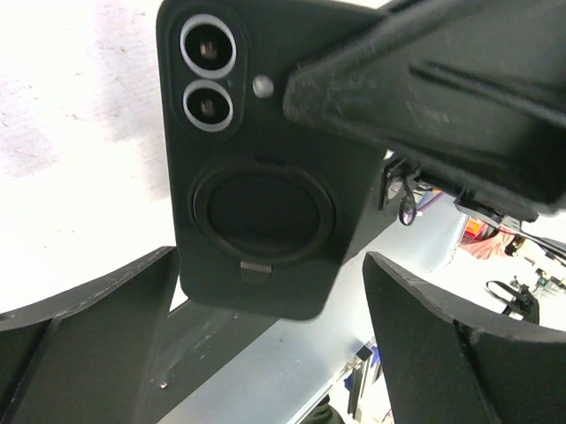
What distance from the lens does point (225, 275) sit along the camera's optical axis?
0.500ft

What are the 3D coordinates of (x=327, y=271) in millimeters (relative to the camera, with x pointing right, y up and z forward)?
(20, -24, 148)

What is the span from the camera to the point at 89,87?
16.5cm

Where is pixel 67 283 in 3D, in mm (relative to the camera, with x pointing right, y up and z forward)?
(-129, -41, 208)

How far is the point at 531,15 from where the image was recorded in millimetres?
75

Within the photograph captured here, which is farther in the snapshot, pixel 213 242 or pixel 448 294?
pixel 213 242

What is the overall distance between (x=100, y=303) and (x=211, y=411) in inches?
15.83

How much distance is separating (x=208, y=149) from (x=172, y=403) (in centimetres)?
32.8

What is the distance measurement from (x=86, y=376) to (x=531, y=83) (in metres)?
0.127

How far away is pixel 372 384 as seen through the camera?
0.944m

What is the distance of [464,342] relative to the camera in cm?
6.7

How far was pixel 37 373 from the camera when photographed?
0.214 ft

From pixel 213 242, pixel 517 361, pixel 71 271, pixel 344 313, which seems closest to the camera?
pixel 517 361

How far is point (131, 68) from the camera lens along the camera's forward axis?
17.4 centimetres

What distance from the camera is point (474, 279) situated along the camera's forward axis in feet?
8.553

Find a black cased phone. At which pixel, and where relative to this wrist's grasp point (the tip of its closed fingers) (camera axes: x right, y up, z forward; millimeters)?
(256, 160), offset (-3, 36, -32)

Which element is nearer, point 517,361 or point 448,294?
point 517,361

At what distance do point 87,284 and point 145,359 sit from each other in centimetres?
3.5
